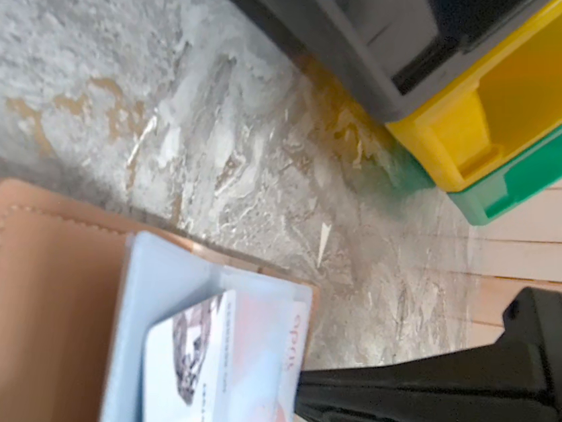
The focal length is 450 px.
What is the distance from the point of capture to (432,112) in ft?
0.613

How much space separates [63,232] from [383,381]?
0.133m

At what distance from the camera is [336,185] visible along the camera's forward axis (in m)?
0.225

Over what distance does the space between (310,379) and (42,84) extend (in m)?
0.142

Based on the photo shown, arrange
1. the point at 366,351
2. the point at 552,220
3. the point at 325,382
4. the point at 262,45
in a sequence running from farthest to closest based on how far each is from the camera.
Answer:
the point at 552,220 > the point at 366,351 > the point at 325,382 > the point at 262,45

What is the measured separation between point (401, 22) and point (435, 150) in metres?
0.085

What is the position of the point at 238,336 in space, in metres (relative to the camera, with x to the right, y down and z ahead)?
(-0.011, 0.032, 0.123)

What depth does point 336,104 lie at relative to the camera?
0.712 feet

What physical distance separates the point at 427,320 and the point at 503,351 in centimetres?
25.9

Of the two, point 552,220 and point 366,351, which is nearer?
point 366,351

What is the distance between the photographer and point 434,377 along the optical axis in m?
0.174

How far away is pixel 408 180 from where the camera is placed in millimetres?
330

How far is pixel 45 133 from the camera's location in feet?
0.281

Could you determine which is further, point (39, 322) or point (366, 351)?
point (366, 351)

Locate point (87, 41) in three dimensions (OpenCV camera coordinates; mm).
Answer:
(-41, -34, 95)

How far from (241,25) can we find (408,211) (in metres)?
0.218

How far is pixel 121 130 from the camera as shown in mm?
105

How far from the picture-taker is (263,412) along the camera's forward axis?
0.147m

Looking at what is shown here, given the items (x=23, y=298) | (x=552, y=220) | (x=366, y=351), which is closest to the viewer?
(x=23, y=298)

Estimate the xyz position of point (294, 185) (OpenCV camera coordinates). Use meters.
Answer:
(0.003, -0.008, 0.187)

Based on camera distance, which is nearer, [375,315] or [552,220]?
[375,315]

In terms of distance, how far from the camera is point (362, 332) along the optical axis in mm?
277
